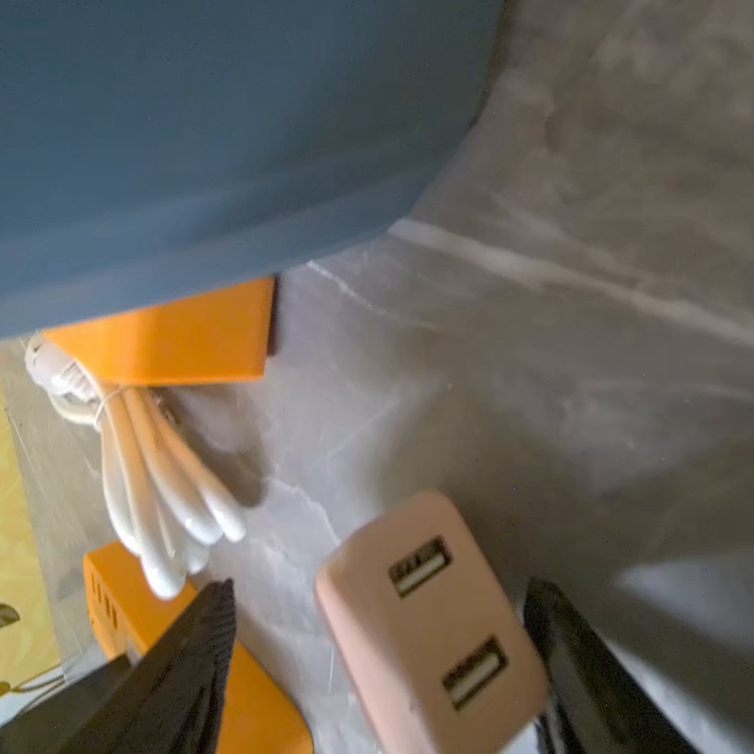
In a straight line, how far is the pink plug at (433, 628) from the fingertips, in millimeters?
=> 18 millimeters
